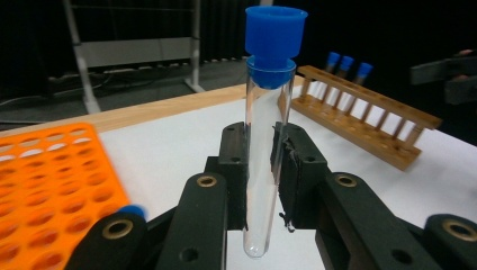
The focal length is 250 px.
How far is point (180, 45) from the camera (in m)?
1.780
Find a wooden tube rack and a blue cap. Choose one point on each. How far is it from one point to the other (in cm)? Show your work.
Wooden tube rack: at (396, 151), depth ≈ 39.7 cm
Blue cap: at (276, 23), depth ≈ 5.5 cm
Gap in the image plane ≈ 25.5 cm
Depth gap = 39.7 - 5.5 = 34.2 cm
Distance = sqrt(gap in the image plane^2 + depth gap^2) = sqrt(25.5^2 + 34.2^2) = 42.7 cm
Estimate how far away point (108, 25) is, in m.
1.665
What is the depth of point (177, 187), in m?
0.298
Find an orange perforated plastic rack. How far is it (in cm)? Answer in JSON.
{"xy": [62, 191], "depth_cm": 21.6}
